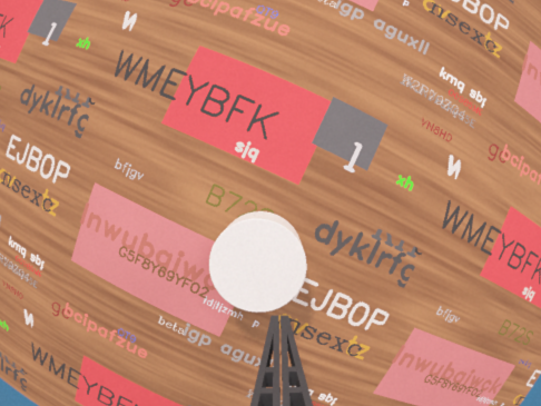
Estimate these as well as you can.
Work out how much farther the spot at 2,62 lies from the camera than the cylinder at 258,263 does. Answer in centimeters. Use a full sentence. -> Relative to the camera, the spot at 2,62 is deeper than the cylinder at 258,263 by 2.1 cm.
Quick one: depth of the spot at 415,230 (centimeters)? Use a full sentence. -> Relative to the camera, the spot at 415,230 sits at a depth of 16.3 cm.
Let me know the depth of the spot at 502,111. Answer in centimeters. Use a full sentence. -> The spot at 502,111 is at a depth of 15.7 cm.
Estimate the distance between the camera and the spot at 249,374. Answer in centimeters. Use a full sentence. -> The distance between the lens and the spot at 249,374 is 17.2 cm.
